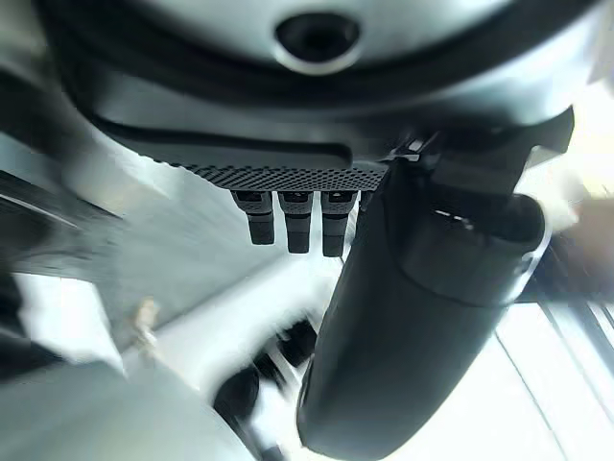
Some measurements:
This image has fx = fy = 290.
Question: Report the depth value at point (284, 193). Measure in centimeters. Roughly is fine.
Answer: 13 cm

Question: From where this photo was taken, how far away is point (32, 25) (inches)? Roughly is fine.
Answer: 7 in

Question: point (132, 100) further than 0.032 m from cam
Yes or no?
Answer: Yes

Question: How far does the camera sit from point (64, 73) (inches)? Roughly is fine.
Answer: 2 in

